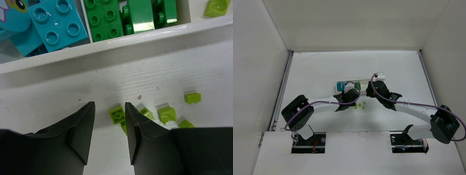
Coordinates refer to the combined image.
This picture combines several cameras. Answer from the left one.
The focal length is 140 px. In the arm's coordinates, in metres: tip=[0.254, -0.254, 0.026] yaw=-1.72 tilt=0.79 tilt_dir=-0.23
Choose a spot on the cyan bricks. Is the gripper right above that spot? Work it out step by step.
Cyan bricks: at (58, 23)
Where the gripper would land: (111, 101)
Error right in the picture ≈ -0.038 m
Error up in the picture ≈ 0.067 m
Picture right, in the arm's axes = (cos(yaw), sin(yaw)) = (cos(-1.72), sin(-1.72)) = (-0.149, -0.989)
Picture up, in the arm's axes = (-sin(yaw), cos(yaw)) = (0.989, -0.149)
Move = error right · picture right + error up · picture up = -0.038 · (-0.149, -0.989) + 0.067 · (0.989, -0.149) = (0.072, 0.028) m
Goal = tip + move = (0.254, -0.254) + (0.072, 0.028) = (0.326, -0.226) m
Distance to move = √(0.072² + 0.028²) = 0.077 m
Lined up (within 0.02 m)? 0.077 ≥ 0.02, so no
